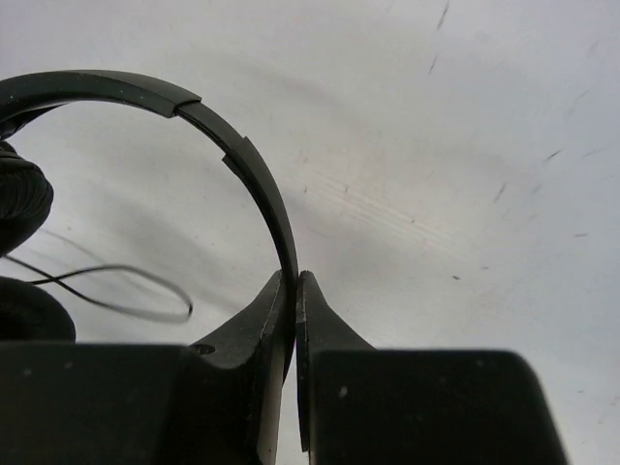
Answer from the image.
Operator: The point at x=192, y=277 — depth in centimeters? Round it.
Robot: 29 centimetres
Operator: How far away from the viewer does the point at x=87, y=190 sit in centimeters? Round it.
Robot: 30 centimetres
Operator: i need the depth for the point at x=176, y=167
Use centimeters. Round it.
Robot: 29 centimetres
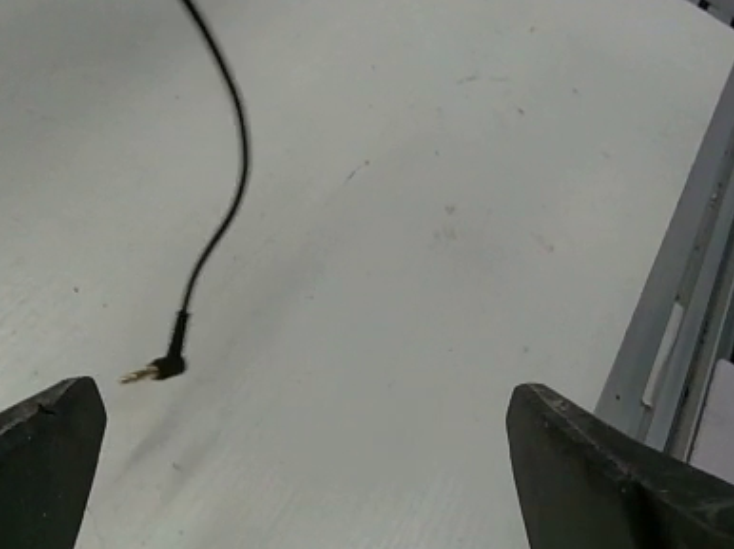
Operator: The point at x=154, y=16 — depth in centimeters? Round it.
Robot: 39 centimetres
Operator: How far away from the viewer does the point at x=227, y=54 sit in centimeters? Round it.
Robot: 39 centimetres
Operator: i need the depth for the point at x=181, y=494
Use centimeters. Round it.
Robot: 26 centimetres
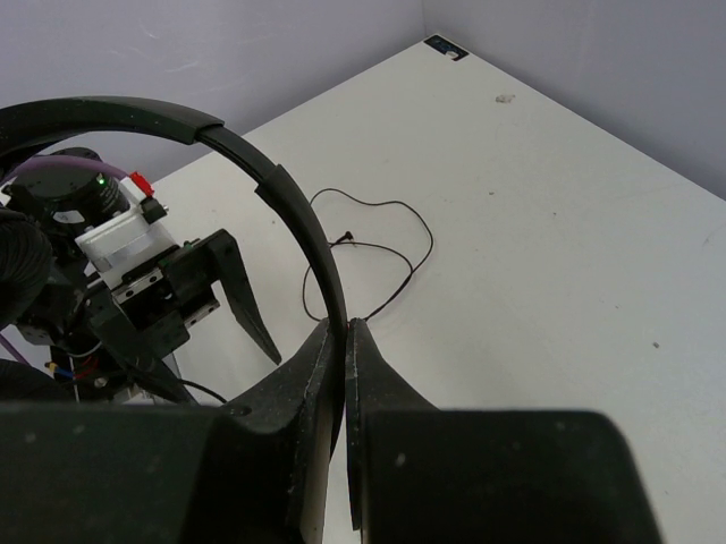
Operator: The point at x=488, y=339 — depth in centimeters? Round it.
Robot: 52 centimetres
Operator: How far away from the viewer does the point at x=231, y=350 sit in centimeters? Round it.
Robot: 58 centimetres
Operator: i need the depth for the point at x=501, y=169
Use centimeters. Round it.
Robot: 66 centimetres
